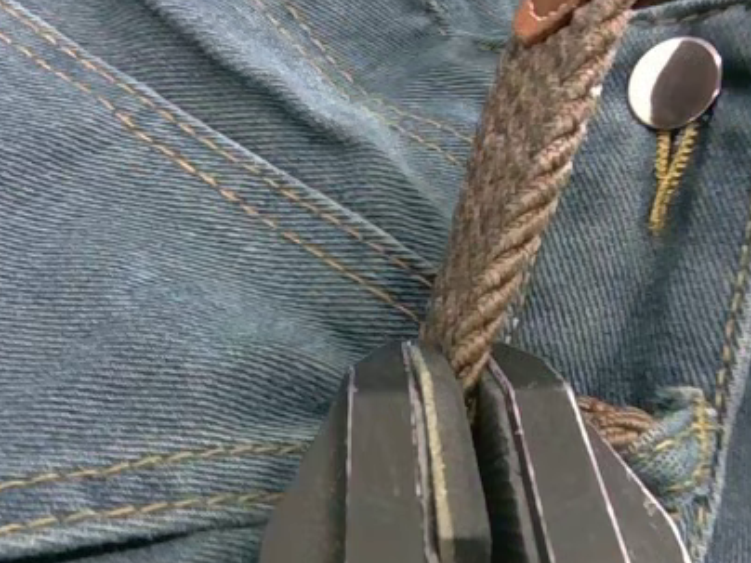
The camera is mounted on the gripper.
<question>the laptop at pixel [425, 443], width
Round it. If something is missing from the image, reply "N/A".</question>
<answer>N/A</answer>
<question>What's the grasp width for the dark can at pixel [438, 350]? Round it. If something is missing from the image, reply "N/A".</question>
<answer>N/A</answer>
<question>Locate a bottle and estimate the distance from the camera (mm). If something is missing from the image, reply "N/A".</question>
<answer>N/A</answer>
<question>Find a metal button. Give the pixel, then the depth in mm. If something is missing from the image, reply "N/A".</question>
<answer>[675, 78], 118 mm</answer>
